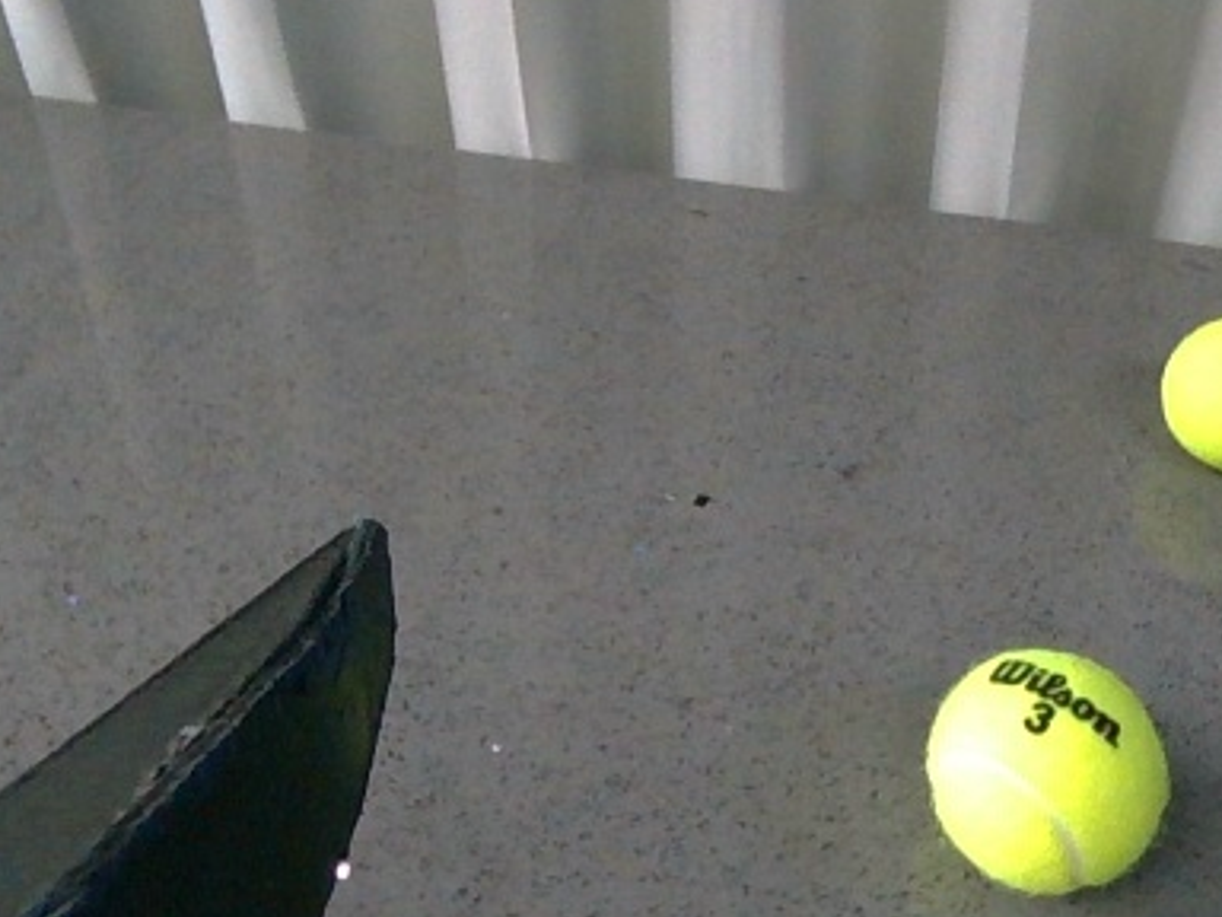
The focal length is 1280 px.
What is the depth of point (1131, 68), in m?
0.683
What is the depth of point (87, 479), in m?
0.520
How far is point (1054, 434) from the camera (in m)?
0.566
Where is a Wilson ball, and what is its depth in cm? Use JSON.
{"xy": [1045, 749], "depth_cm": 35.3}
